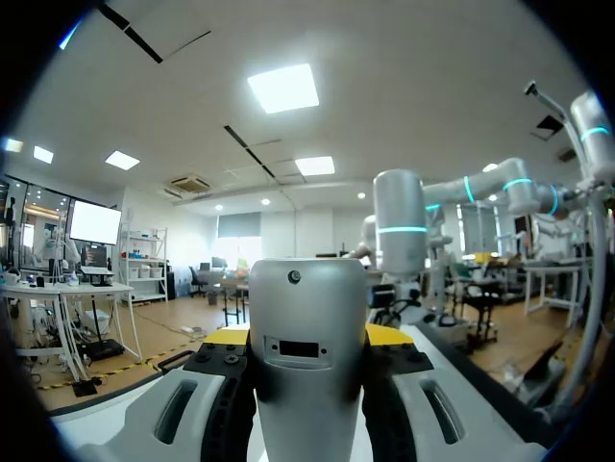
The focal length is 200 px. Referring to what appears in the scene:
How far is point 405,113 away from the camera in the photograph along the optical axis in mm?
1898

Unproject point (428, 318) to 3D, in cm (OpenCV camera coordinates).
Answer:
(136.8, 94.4, 199.3)

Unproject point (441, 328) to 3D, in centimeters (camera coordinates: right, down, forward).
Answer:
(125.6, 87.9, 154.5)

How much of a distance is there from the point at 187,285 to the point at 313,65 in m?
5.581

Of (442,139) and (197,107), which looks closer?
(197,107)

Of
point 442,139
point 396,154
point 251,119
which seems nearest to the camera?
point 251,119

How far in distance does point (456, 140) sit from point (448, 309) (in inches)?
95.70

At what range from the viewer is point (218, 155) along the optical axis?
9.073ft

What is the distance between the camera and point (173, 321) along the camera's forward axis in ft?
8.278

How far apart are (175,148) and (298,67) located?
217.9 centimetres

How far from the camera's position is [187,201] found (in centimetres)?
443.5

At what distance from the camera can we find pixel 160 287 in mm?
3848

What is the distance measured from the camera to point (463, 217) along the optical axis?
395.0 centimetres

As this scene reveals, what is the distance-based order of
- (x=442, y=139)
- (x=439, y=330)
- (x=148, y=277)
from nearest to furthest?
(x=439, y=330), (x=442, y=139), (x=148, y=277)

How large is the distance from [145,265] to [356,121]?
4.927 meters

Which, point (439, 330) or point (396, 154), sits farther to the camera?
point (396, 154)

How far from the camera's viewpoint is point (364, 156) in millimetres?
3030

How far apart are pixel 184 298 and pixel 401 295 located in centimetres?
546.3

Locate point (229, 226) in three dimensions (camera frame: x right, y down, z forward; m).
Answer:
(-2.300, -0.317, 5.328)

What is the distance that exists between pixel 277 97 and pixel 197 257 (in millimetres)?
4930

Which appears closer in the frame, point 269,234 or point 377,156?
point 377,156

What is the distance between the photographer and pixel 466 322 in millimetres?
1568

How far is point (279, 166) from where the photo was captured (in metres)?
3.372
